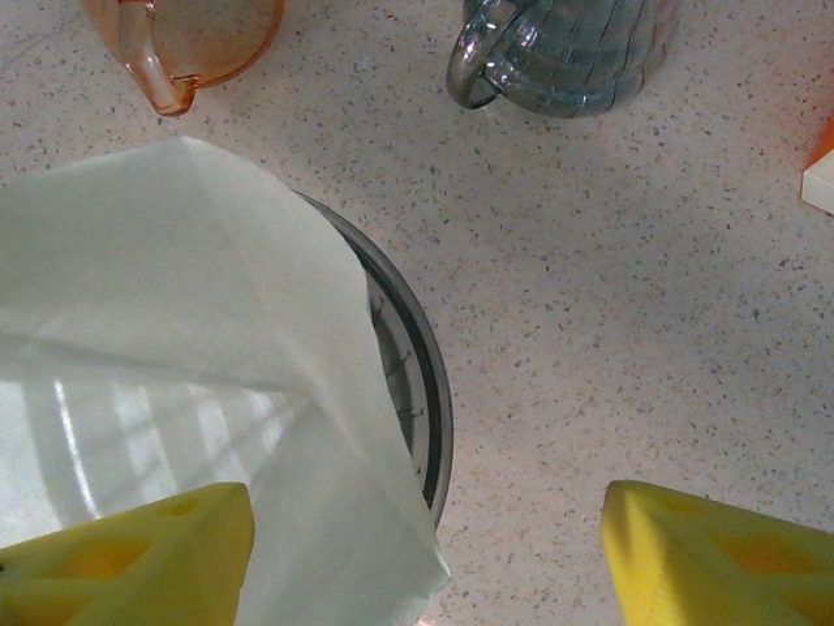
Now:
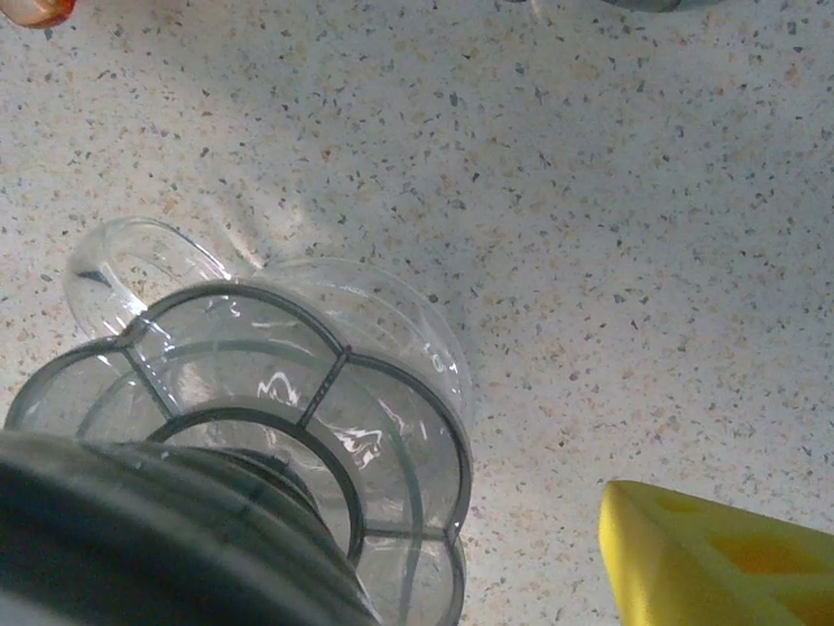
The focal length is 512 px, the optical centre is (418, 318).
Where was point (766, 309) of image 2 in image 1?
[654, 317]
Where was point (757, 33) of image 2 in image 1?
[633, 133]
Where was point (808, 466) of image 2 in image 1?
[694, 436]
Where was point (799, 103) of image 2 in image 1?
[665, 178]
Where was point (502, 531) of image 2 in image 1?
[465, 486]
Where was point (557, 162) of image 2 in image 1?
[503, 212]
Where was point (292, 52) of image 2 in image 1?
[323, 137]
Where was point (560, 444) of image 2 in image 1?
[509, 416]
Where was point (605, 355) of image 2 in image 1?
[540, 348]
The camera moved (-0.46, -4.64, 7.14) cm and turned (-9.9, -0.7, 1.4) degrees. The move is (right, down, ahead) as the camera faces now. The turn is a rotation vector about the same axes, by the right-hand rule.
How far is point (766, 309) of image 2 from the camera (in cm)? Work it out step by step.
In image 1: (654, 317)
Lens distortion: small
Without the rotation = (654, 317) rotated by (9.9, 0.7, -1.4) degrees = (664, 221)
Disparity in x = 664 - 766 = -102 px
Pixels from centre = 664 - 418 = 246 px
Depth = (focal length · move right - pixels from centre · move ahead) / disparity = (512 · (-0.46) - 246 · 7.14) / (-102) = (-235.52 - 1756.44) / (-102) = -1991.96 / (-102) = 19.5 cm
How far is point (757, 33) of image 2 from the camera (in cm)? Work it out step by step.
In image 1: (633, 133)
Lens distortion: small
Without the rotation = (633, 133) rotated by (9.9, 0.7, -1.4) degrees = (653, 18)
Disparity in x = 653 - 757 = -104 px
Pixels from centre = 653 - 418 = 235 px
Depth = (focal length · move right - pixels from centre · move ahead) / disparity = (512 · (-0.46) - 235 · 7.14) / (-104) = (-235.52 - 1677.9) / (-104) = -1913.42 / (-104) = 18.4 cm
